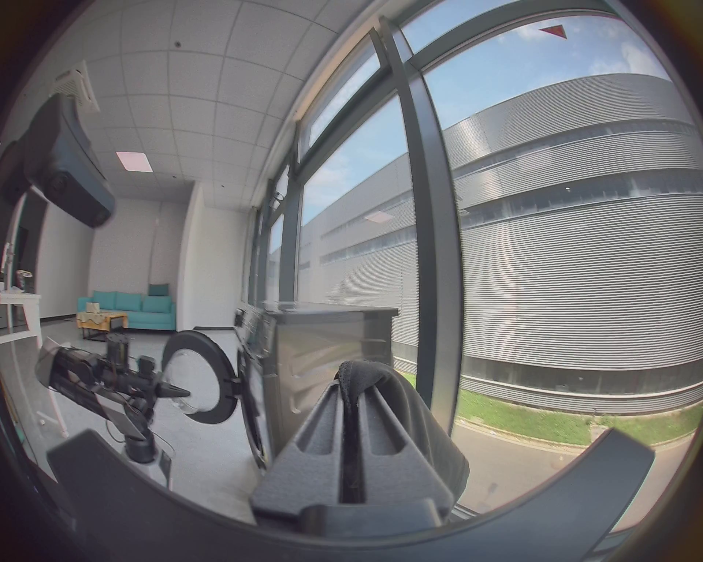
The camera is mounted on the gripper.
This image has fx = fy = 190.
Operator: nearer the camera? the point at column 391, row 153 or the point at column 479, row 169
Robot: point at column 479, row 169
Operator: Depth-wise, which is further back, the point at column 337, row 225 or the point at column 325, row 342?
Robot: point at column 337, row 225
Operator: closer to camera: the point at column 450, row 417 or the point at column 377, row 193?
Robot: point at column 450, row 417
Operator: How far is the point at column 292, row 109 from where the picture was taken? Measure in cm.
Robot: 163.9
